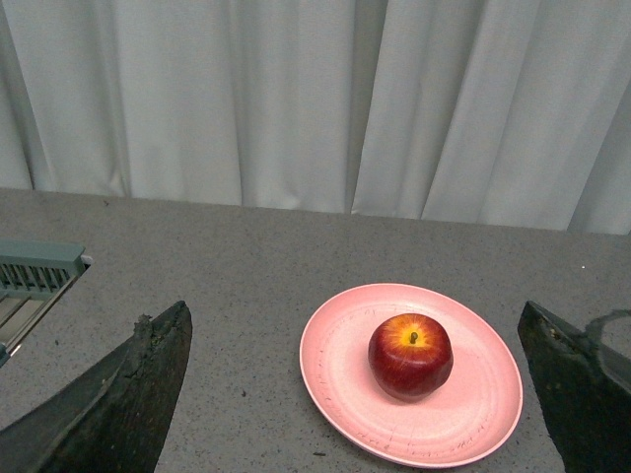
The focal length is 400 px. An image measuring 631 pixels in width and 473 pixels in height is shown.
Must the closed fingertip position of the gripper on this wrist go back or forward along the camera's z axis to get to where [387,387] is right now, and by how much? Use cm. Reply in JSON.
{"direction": "forward", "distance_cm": 27.1}

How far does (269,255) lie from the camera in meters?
0.602

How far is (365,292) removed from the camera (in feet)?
1.637

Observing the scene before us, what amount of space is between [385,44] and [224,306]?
1.387 ft

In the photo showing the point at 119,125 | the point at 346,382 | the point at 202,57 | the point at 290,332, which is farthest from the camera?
the point at 119,125

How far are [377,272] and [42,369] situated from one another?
0.425 m

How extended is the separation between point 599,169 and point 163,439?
0.793 meters

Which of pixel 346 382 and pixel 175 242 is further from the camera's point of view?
pixel 175 242

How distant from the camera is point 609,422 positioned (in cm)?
7.3

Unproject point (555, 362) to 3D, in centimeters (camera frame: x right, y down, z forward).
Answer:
(5.3, 2.6, 8.5)

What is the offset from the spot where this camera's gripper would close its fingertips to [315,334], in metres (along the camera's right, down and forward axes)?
(-0.009, 0.085, 0.342)

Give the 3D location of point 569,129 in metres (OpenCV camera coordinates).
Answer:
(0.400, -0.178, 0.613)

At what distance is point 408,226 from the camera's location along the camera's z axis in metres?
0.698

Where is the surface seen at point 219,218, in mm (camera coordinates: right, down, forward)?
(-167, -43, 688)

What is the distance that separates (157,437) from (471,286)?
55.0 cm

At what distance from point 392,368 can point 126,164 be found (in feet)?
1.978

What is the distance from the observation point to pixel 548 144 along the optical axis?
2.059 ft

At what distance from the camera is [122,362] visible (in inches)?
2.92

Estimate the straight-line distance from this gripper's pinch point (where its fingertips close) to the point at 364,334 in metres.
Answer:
0.377

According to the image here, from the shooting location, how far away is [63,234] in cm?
62.8

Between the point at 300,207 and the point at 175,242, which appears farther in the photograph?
the point at 300,207

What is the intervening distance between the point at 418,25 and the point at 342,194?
285 millimetres

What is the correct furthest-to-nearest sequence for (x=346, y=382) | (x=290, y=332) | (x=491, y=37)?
(x=491, y=37) → (x=290, y=332) → (x=346, y=382)

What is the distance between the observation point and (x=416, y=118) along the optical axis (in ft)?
2.048

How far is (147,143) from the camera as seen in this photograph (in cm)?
67.8

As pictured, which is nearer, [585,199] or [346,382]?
[346,382]

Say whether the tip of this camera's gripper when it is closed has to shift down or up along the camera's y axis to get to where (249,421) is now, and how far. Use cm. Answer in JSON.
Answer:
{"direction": "down", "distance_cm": 15.3}
